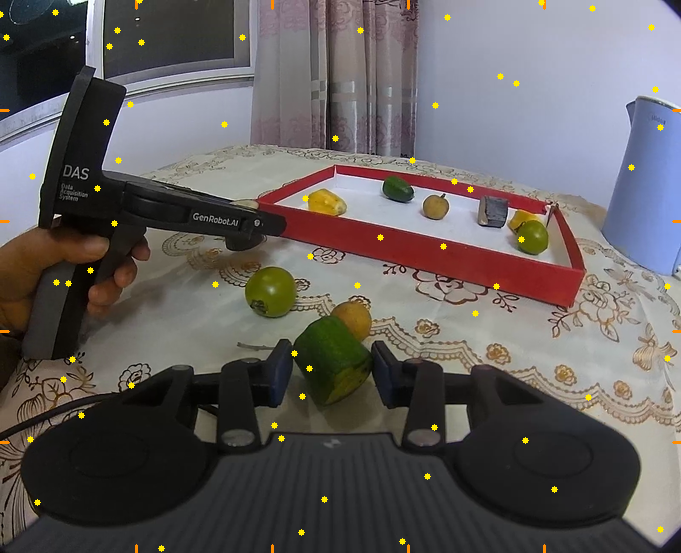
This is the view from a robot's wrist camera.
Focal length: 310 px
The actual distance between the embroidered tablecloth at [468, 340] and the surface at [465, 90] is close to 1205 mm.
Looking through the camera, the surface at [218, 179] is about 534 mm away.
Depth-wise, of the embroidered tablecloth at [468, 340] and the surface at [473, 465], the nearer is the surface at [473, 465].
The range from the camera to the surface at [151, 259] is 290 mm.
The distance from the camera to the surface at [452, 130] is 1146 mm.
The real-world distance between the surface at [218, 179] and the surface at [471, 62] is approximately 1067 mm.
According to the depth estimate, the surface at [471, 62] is 948 mm from the camera.
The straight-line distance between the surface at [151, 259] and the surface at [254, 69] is 960 mm.
